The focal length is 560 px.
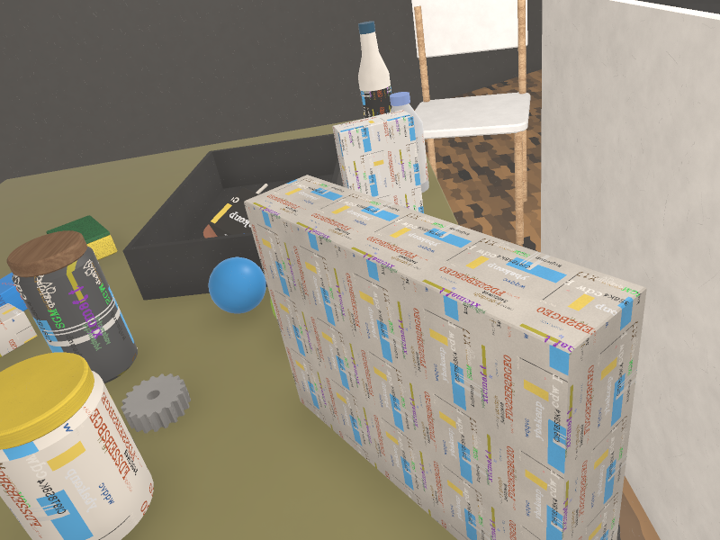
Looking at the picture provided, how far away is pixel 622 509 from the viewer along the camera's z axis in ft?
3.684

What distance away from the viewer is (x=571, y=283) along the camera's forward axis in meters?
0.259

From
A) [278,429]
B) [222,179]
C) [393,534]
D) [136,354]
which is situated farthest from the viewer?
[222,179]

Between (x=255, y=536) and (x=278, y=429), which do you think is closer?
(x=255, y=536)

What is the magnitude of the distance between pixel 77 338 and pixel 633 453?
105.3 cm

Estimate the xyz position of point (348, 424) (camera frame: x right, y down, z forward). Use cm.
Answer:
(-0.9, 12.3, 44.5)

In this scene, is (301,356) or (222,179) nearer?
(301,356)

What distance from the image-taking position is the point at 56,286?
0.525 meters

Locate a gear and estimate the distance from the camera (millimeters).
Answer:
(156, 403), 520 millimeters

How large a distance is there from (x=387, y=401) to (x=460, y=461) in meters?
0.064

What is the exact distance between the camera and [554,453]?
0.254 meters

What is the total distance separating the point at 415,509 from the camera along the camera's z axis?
0.403 meters

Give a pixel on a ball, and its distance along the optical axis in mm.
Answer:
[237, 285], 627 mm

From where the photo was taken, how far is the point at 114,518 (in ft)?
1.330

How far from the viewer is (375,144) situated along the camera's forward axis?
0.685 metres

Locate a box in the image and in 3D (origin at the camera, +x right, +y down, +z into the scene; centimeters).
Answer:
(456, 360), at (4.9, 4.6, 28.5)

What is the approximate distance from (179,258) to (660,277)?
740 mm

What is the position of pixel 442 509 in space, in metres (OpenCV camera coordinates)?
(0.056, 0.162, 0.376)

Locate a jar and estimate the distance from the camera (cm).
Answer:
(73, 301), 53.8 cm

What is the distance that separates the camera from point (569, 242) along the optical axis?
51.29 inches

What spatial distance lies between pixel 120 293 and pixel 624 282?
2.217ft
